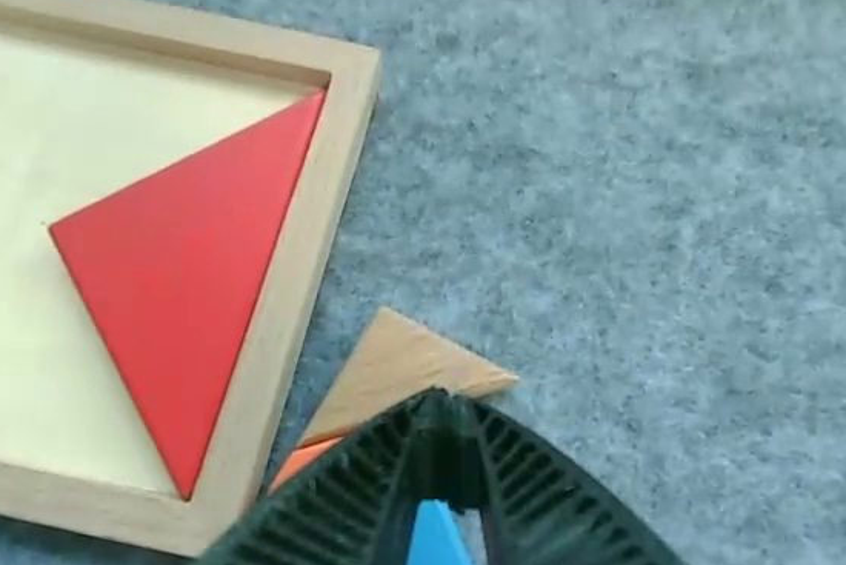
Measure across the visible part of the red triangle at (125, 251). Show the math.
Actual span ≈ 4.8 cm
Opposite edges: (51, 227), (257, 296)
Span in the image = sqrt((257 - 51)^2 + (296 - 227)^2) = 217 px
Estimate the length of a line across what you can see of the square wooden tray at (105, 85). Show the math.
Actual span ≈ 12.1 cm
Opposite edges: (79, 531), (185, 9)
Span in the image = sqrt((185 - 79)^2 + (531 - 9)^2) = 533 px
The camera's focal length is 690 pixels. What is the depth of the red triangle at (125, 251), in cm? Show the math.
Distance from the camera = focal length * actual span / span in the image = 690 * 4.8 / 217 = 15.3 cm
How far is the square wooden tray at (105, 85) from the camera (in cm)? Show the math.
Distance from the camera = focal length * actual span / span in the image = 690 * 12.1 / 533 = 15.7 cm
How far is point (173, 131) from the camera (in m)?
0.168
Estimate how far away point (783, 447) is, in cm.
15.4
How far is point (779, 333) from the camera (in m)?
0.162
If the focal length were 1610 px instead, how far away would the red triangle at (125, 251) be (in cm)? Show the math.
Distance from the camera = focal length * actual span / span in the image = 1610 * 4.8 / 217 = 35.6 cm
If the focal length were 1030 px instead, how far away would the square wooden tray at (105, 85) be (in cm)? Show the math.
Distance from the camera = focal length * actual span / span in the image = 1030 * 12.1 / 533 = 23.4 cm
